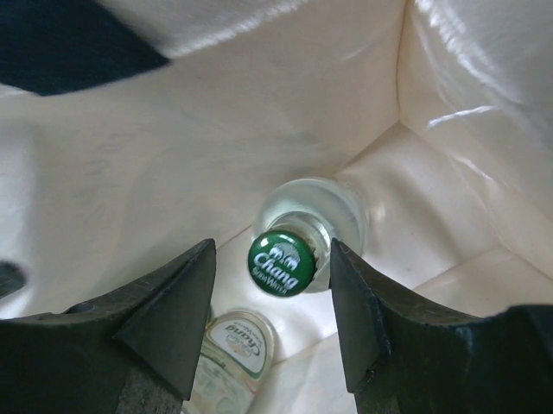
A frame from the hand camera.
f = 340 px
gripper advance to level with the green-capped Chang bottle @ (309, 211)	0.02 m
the beverage @ (235, 361) sideways correction	0.03 m left
the green-capped Chang bottle @ (309, 211) horizontal side vs hand	Right
